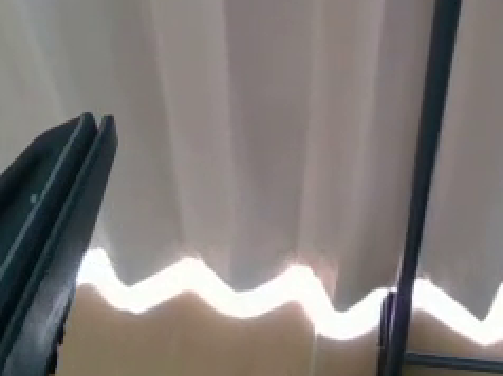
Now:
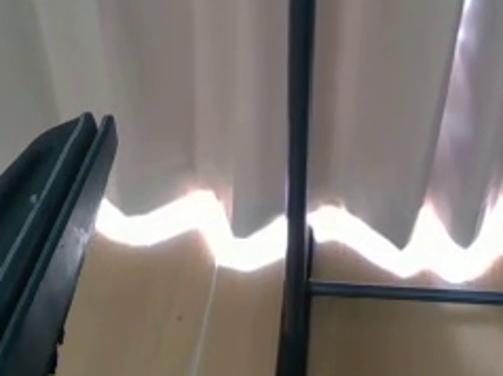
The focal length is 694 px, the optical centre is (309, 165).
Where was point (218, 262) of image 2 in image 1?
[317, 331]
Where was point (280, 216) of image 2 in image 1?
[376, 289]
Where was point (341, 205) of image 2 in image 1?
[427, 279]
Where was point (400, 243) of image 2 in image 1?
[480, 315]
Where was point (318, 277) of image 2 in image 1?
[408, 345]
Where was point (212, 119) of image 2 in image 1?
[316, 209]
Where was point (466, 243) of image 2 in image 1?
out of view
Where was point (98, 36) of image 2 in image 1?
[227, 149]
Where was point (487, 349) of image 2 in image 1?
out of view
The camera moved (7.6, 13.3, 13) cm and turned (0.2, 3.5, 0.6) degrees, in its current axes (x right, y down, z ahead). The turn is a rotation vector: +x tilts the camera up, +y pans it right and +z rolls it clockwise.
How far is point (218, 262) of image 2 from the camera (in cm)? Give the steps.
Same point in image 1: (317, 331)
Lens distortion: small
With the camera's turn undone = (317, 331) rotated by (-0.2, -3.5, -0.6) degrees = (276, 334)
Shift in y = 334 - 262 = 72 px
Pixels from centre = 334 - 165 = 169 px
Depth = (focal length * move down - pixels from centre * move ahead) / shift = (694 * 13.3 - 169 * 13) / 72 = (9230.2 - 2197) / 72 = 7033.2 / 72 = 97.7 cm
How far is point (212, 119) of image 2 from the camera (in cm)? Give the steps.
Same point in image 1: (316, 209)
Lens distortion: small
With the camera's turn undone = (316, 209) rotated by (-0.2, -3.5, -0.6) degrees = (274, 212)
Shift in y = 212 - 119 = 93 px
Pixels from centre = 212 - 165 = 47 px
Depth = (focal length * move down - pixels from centre * move ahead) / shift = (694 * 13.3 - 47 * 13) / 93 = (9230.2 - 611) / 93 = 8619.2 / 93 = 92.7 cm
